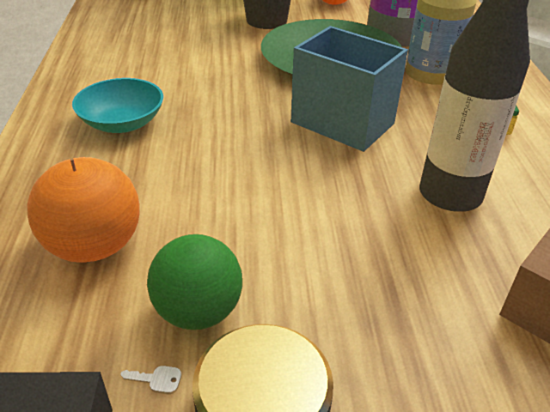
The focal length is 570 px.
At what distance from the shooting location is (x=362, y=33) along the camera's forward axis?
771 mm

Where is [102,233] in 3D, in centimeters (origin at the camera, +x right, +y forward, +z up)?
(-12.7, 41.6, -2.0)

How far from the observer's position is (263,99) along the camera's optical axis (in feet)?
2.155

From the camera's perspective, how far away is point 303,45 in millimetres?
572

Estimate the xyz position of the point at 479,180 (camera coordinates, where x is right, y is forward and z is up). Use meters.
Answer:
(0.178, 0.491, 0.022)

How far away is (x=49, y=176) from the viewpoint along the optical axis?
0.420m

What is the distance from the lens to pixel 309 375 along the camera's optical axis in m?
0.341

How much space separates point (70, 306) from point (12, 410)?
0.118 m

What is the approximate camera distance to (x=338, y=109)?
22.51 inches

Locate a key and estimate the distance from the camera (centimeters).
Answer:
[157,378], 37.4 centimeters

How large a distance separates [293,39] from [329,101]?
22.3cm

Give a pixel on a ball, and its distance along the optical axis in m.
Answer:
[194, 281], 0.366 m

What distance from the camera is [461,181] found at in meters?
0.490

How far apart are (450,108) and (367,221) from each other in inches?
4.66

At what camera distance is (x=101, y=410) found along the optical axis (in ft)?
1.096

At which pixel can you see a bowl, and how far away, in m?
(118,104), 0.632 m

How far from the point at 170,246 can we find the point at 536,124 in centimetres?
45.0

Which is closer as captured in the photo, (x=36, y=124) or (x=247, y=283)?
(x=247, y=283)

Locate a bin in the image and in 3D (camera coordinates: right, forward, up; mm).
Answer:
(346,88), at (70, 552, 114)

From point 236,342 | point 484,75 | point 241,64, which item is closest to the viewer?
point 236,342

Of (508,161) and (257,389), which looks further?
(508,161)
